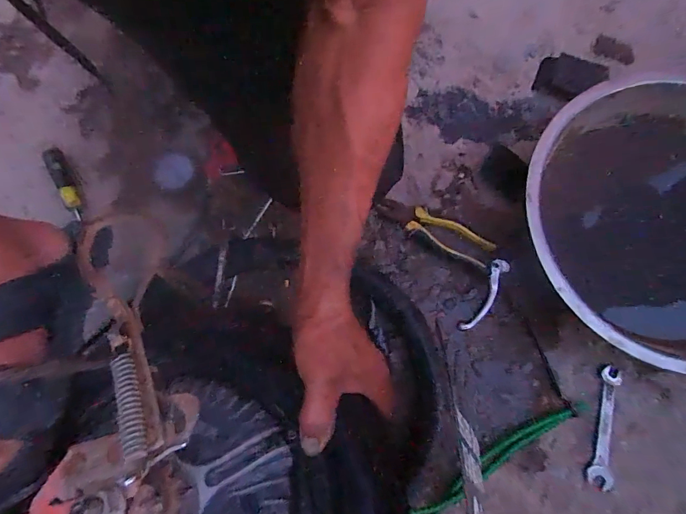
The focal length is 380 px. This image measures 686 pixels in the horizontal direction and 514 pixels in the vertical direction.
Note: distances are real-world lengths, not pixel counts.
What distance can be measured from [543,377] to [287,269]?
390 millimetres

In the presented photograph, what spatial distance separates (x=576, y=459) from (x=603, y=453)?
0.110ft

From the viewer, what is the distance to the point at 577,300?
440 millimetres

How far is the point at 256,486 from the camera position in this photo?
0.288 meters

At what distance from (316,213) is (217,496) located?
22.7cm

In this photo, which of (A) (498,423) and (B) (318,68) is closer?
(B) (318,68)

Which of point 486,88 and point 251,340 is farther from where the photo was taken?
point 486,88

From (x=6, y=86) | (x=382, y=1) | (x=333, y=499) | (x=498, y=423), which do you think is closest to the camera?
(x=382, y=1)

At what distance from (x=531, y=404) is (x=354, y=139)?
0.442m

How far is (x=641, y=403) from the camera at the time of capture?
52.1 centimetres

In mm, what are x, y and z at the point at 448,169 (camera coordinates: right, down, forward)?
(164, -137, 595)

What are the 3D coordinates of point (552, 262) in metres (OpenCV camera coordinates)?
(0.245, 0.007, 0.446)

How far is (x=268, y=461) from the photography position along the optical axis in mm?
297

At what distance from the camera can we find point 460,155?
0.600 metres

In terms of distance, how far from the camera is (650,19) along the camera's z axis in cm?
66.0

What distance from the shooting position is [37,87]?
632mm

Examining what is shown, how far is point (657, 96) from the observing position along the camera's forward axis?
62.7cm

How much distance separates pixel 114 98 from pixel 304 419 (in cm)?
59.6

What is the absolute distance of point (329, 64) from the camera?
0.904 ft

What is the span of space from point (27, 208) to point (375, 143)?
1.941 ft

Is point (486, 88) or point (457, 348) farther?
point (486, 88)

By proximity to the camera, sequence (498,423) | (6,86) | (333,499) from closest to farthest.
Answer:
(333,499)
(498,423)
(6,86)

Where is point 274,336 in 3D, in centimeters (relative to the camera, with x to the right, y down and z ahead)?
(-9.5, 11.0, 52.4)
